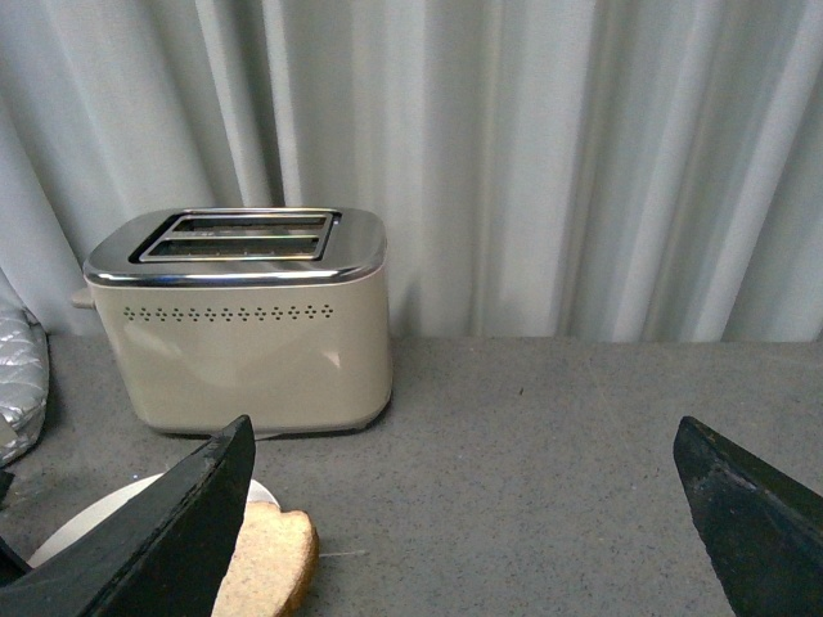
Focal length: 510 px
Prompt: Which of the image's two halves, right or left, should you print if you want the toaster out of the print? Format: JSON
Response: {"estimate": "right"}

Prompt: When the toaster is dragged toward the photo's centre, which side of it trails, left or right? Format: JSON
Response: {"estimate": "left"}

